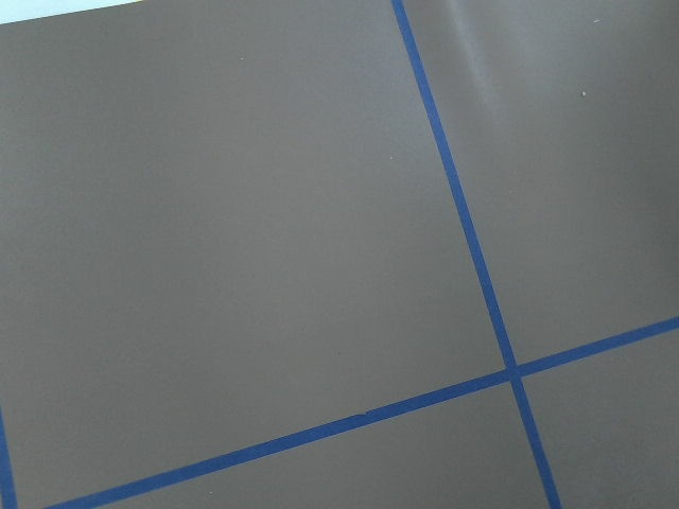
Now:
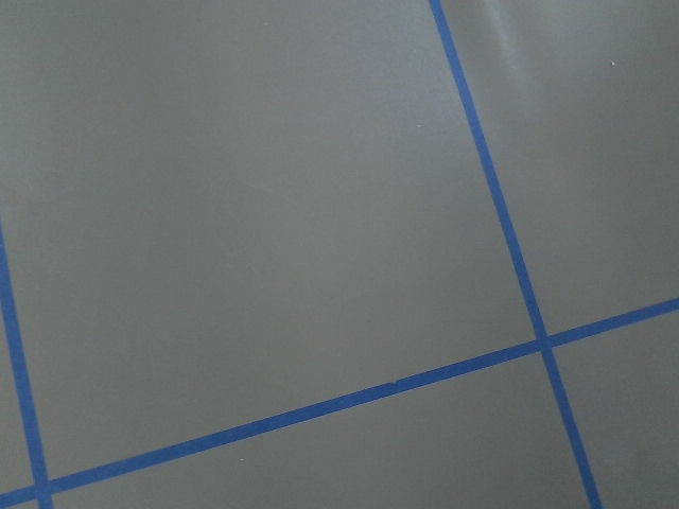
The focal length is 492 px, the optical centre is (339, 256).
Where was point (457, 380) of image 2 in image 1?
[427, 411]
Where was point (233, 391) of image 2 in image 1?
[204, 424]
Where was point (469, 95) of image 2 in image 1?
[440, 128]
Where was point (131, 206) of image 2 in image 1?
[103, 240]
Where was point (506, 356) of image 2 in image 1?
[476, 387]
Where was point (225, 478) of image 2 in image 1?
out of view
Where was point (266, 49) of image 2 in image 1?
[240, 83]
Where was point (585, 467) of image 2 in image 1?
[553, 497]
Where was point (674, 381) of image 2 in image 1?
[643, 410]
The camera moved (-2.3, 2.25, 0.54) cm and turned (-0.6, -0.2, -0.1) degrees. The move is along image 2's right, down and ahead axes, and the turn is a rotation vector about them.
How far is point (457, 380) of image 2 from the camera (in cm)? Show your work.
Match in image 1: (427, 411)
Lens distortion: small
With the camera's turn undone = (427, 411) rotated by (0.6, 0.2, 0.1) degrees = (428, 406)
Shift in x = 428 − 457 = -29 px
Pixels from centre = 428 − 339 = 89 px
Depth = (focal length × move right − pixels from centre × move ahead) ÷ shift = (492 × (-2.3) − 89 × 0.54) ÷ (-29) = (-1131.6 − 48.06) ÷ (-29) = -1179.66 ÷ (-29) = 40.7 cm
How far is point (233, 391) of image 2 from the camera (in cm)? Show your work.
Match in image 1: (204, 424)
Lens distortion: small
With the camera's turn undone = (204, 424) rotated by (0.6, 0.2, 0.1) degrees = (206, 418)
Shift in x = 206 − 233 = -27 px
Pixels from centre = 206 − 339 = -133 px
Depth = (focal length × move right − pixels from centre × move ahead) ÷ shift = (492 × (-2.3) − (-133) × 0.54) ÷ (-27) = (-1131.6 − (-71.82)) ÷ (-27) = -1059.78 ÷ (-27) = 39.3 cm
